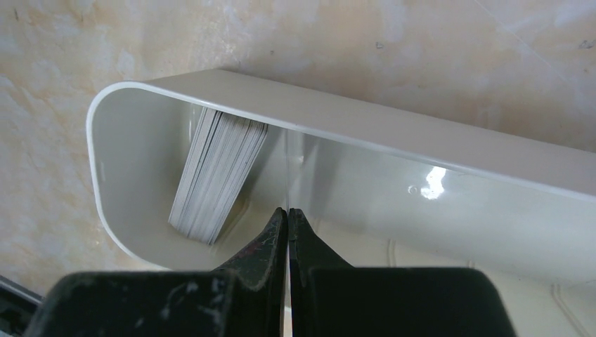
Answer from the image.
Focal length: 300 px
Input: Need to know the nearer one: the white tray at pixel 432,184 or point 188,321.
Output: point 188,321
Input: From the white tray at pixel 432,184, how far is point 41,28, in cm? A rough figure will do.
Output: 29 cm
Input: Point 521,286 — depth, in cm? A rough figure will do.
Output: 20 cm
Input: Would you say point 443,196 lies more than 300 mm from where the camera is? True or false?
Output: false
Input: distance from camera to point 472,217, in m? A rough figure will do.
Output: 0.20 m
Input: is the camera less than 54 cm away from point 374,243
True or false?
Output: true
